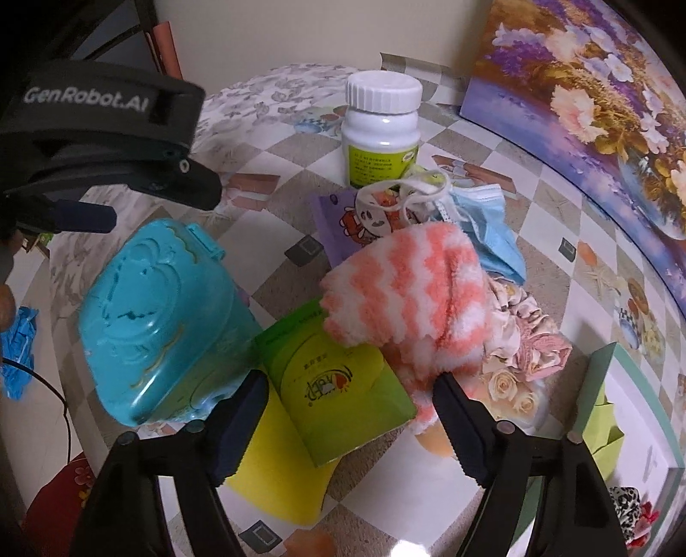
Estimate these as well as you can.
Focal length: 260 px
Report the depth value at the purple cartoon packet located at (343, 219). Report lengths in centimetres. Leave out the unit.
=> 15.0
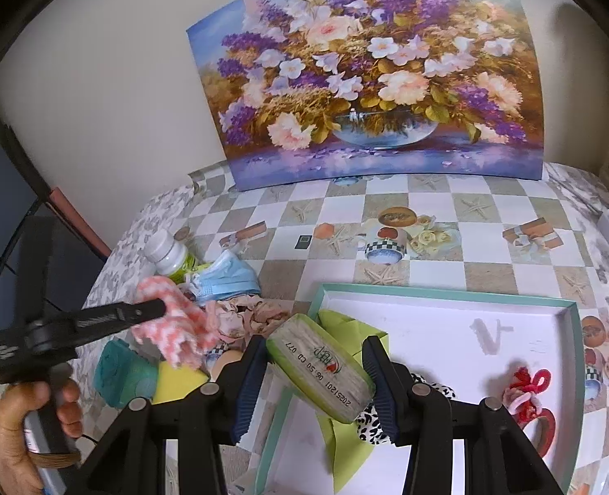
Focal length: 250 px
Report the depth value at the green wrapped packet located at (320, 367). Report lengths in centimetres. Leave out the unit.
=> 9.0
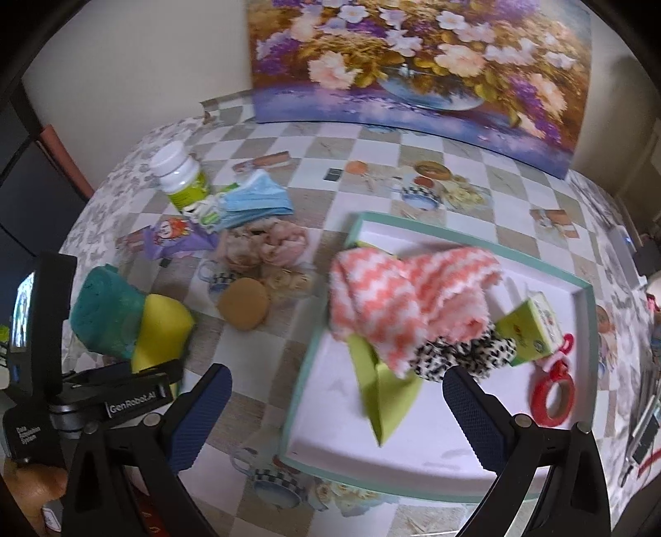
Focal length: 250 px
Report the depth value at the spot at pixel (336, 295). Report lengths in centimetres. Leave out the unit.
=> 19.3
